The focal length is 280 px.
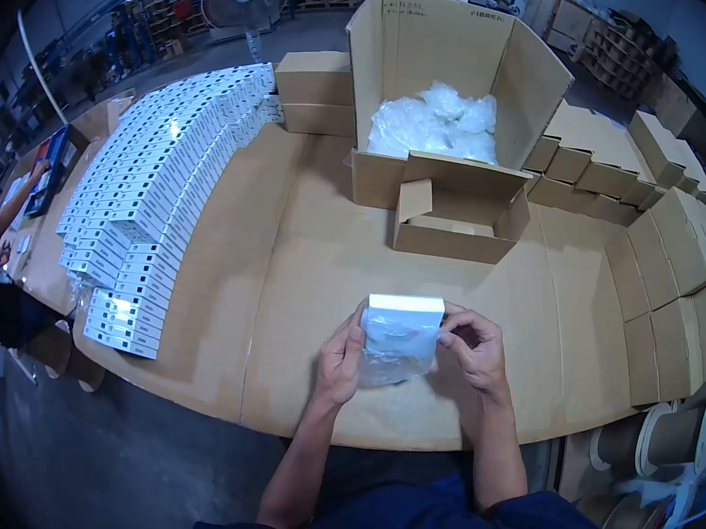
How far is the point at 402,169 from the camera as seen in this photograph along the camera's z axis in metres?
0.447

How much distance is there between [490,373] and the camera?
0.296 metres

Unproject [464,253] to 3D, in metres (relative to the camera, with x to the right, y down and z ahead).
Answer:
(0.193, -0.019, 0.459)

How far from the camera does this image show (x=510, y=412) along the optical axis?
304 mm

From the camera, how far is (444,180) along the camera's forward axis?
0.564m

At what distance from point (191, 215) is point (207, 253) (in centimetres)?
10.1

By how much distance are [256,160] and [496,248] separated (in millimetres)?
585

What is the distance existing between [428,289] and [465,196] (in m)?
0.228

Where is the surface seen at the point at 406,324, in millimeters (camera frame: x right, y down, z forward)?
(60, 68, 310)

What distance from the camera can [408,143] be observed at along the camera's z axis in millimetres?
501

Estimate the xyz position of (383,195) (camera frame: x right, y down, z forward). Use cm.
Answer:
(5.6, -12.6, 50.3)

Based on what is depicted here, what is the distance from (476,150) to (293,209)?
415 mm

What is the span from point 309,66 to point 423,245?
1.526 feet

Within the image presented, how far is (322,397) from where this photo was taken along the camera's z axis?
0.328m

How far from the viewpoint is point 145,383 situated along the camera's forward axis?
42.7 cm

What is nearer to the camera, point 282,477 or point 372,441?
point 282,477

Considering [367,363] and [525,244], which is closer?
[367,363]

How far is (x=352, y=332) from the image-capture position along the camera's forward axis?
0.328m

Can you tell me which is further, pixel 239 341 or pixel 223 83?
pixel 223 83

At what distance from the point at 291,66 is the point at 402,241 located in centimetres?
47.2

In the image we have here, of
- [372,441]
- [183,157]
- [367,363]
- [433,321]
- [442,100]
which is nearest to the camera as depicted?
[433,321]

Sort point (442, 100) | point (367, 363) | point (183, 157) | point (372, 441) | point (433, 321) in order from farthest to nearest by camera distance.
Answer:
point (442, 100)
point (183, 157)
point (372, 441)
point (367, 363)
point (433, 321)

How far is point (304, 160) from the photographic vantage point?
2.108ft
